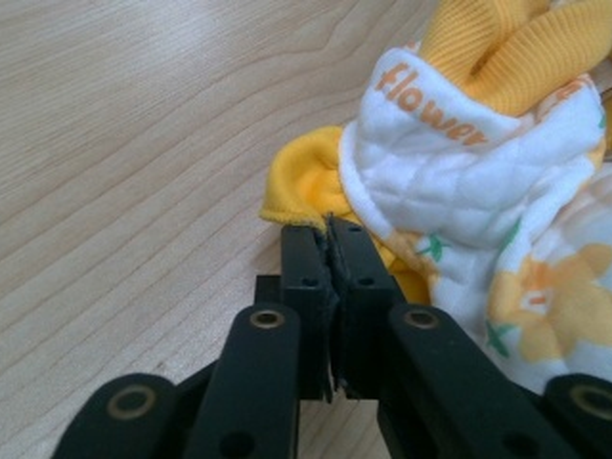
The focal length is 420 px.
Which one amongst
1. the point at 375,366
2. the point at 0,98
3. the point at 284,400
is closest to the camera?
the point at 284,400

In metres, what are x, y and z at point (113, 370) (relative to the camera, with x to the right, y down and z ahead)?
(-0.052, 0.038, 0.109)

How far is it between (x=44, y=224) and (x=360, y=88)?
12.7 cm

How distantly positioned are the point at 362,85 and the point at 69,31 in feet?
0.40

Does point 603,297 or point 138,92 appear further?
point 138,92

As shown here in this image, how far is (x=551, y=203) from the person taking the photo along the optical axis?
0.10 metres

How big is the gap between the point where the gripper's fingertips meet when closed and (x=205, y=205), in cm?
4.4

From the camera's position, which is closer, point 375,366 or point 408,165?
point 375,366

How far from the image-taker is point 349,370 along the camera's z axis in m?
0.08

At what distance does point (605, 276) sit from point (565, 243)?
0.035ft

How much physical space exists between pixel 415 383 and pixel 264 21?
170 mm

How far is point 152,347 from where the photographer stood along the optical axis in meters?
0.11

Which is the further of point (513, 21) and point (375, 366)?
point (513, 21)

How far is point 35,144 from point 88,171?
22 mm

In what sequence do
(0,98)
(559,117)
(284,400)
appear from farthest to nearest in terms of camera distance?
(0,98)
(559,117)
(284,400)

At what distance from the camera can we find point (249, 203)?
139 mm

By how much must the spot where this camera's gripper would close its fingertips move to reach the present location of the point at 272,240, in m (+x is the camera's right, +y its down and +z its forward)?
(-0.013, -0.004, 0.021)

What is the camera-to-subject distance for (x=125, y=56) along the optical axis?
16.1cm

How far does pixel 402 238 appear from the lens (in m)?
0.11

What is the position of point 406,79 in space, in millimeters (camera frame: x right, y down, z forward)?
(23, -35, 99)

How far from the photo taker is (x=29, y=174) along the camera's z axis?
0.429ft

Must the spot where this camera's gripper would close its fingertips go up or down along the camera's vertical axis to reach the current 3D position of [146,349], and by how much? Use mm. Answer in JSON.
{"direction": "down", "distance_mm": 26}

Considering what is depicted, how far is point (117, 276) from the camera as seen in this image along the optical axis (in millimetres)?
121

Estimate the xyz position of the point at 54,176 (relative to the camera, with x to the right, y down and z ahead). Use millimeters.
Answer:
(-84, -18, 132)

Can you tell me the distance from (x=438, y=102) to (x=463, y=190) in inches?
0.82

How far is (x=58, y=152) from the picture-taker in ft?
0.45

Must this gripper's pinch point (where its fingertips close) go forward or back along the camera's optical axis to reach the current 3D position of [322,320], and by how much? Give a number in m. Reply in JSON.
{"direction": "back", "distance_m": 0.038}
